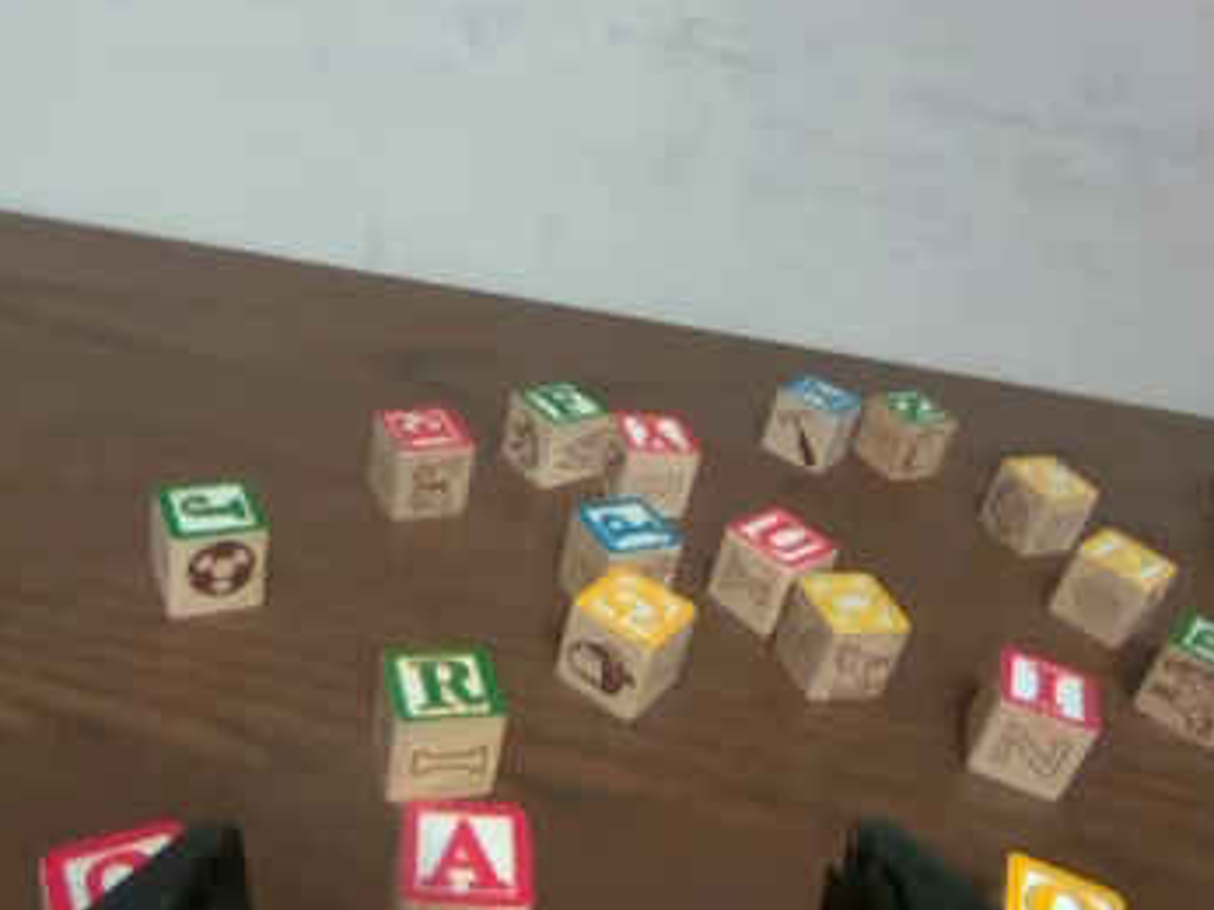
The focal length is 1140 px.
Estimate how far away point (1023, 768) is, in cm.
35.3
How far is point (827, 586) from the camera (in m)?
0.381
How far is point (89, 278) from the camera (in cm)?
54.6
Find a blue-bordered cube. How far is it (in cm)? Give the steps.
Position in the image: (624, 537)
Edges: (564, 550), (679, 539)
Apparent size = √((679 − 564)² + (550 − 539)²) = 116 px
Real size ≈ 3.9 cm
Distance = focal length × real size ÷ apparent size = 1140 × 3.9 ÷ 116 = 38.3 cm
